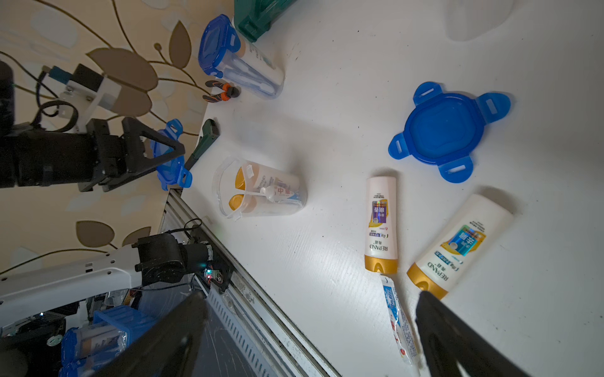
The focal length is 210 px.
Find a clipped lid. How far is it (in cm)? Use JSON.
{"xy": [219, 38], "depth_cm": 34.0}
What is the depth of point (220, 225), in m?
0.511
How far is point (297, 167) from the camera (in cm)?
39.5
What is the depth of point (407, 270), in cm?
27.3
